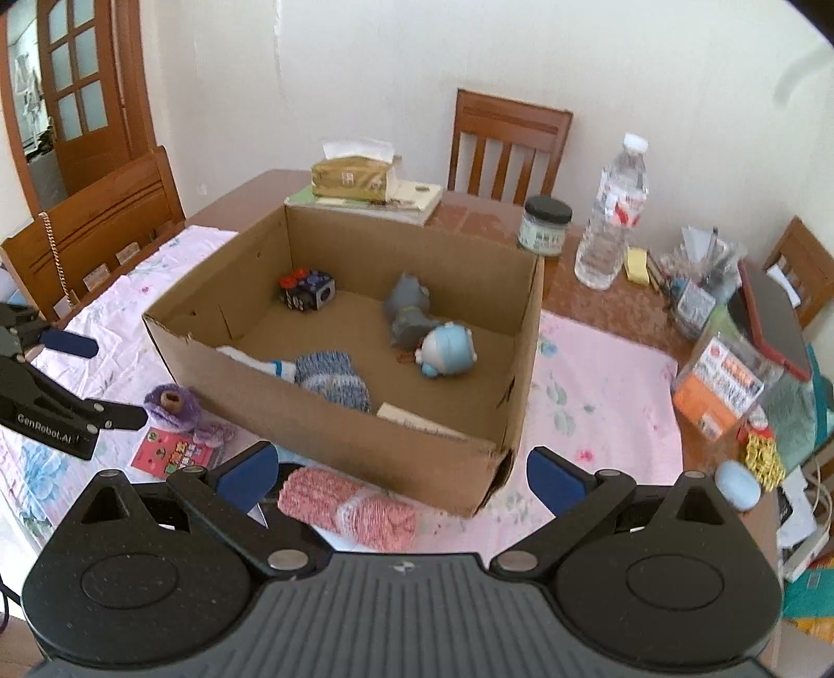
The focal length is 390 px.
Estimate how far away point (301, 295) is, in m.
0.410
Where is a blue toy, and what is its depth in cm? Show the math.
Pixel: (447, 351)
Opposite edges: (415, 356), (473, 343)
Apparent size = sqrt((473 - 415)^2 + (356 - 343)^2) = 59 px
True size: about 5.5 cm
Depth = focal length * true size / apparent size = 390 * 5.5 / 59 = 36.4 cm
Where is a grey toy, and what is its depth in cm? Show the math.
Pixel: (406, 304)
Opposite edges: (397, 282), (419, 344)
Apparent size = sqrt((419 - 397)^2 + (344 - 282)^2) = 66 px
True size: about 6.7 cm
Depth = focal length * true size / apparent size = 390 * 6.7 / 66 = 39.6 cm
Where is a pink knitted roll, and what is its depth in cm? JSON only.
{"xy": [319, 497], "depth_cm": 22.3}
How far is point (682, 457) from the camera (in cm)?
30.1
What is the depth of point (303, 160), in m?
1.460
